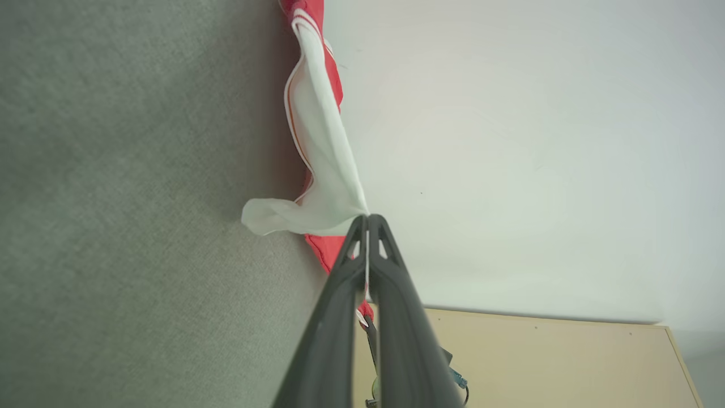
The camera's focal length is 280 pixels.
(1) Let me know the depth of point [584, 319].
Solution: 105.0 cm
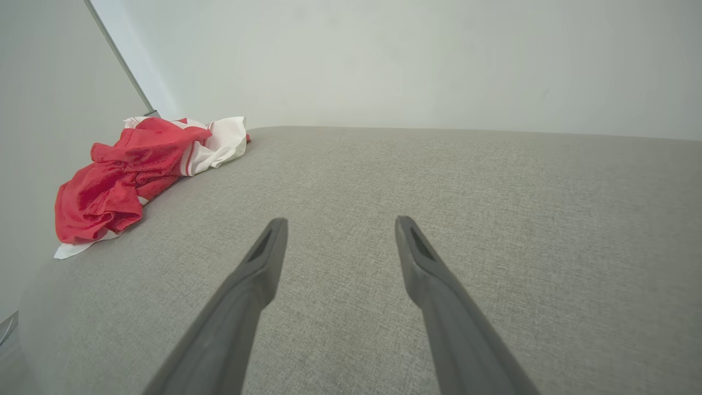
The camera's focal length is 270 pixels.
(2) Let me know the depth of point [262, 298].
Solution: 8.3 cm
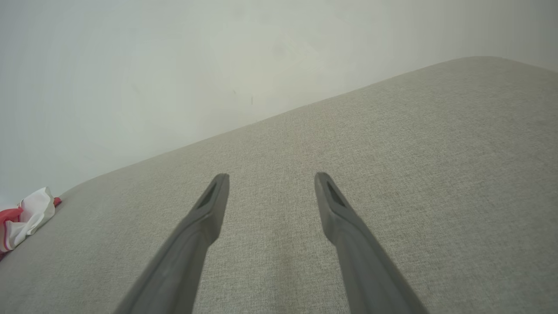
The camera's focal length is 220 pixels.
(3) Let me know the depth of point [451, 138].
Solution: 21.0 cm
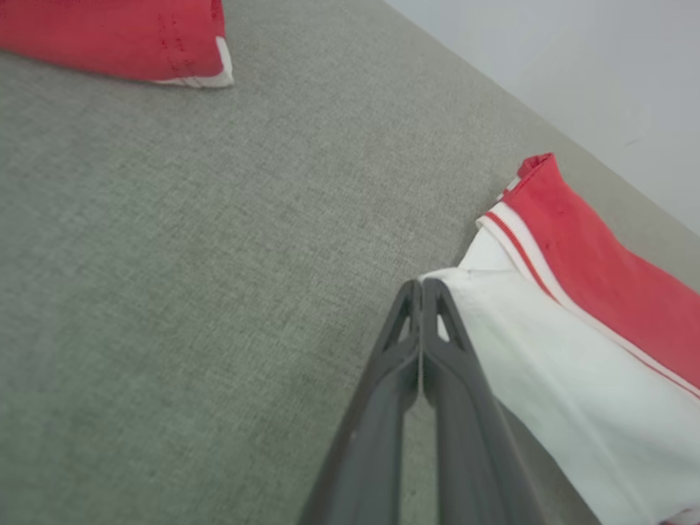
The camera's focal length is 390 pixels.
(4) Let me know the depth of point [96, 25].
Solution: 15.4 cm
